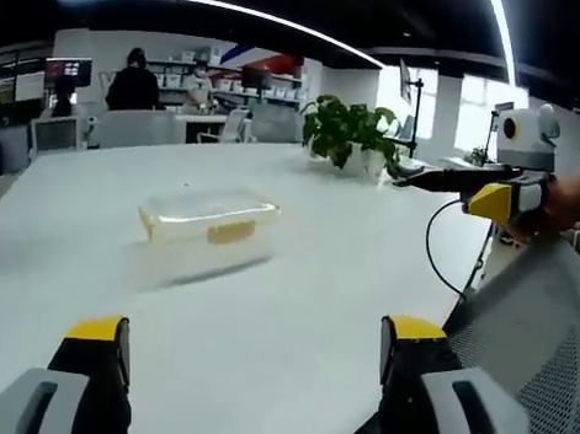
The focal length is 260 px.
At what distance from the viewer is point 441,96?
444.0cm

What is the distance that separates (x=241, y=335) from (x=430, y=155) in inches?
225.00

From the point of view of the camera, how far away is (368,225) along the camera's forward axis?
21.10 inches

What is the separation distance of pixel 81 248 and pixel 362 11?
4.561 metres

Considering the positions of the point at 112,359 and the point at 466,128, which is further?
the point at 466,128

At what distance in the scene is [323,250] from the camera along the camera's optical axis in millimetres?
418

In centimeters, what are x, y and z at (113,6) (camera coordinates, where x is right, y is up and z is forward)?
(-306.1, 372.4, 265.6)

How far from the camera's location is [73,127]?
1334 millimetres

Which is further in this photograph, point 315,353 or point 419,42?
point 419,42

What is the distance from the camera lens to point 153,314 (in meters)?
0.231

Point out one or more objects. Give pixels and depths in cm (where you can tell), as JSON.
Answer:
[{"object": "clear plastic food container", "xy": [208, 223]}, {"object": "potted plant", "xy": [349, 134], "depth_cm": 83.4}, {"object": "white table", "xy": [287, 331], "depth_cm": 25.2}]

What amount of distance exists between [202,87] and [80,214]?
4477 millimetres

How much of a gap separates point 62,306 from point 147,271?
12.5 centimetres

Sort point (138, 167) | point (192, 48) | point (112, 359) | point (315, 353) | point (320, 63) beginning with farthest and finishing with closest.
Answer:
point (320, 63) → point (192, 48) → point (138, 167) → point (315, 353) → point (112, 359)

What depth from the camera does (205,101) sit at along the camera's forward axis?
4066mm

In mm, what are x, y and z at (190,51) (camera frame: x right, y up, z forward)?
(-2117, 3607, 4535)

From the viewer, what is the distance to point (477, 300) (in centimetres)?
29.7

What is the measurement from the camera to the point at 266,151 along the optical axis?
116.2cm
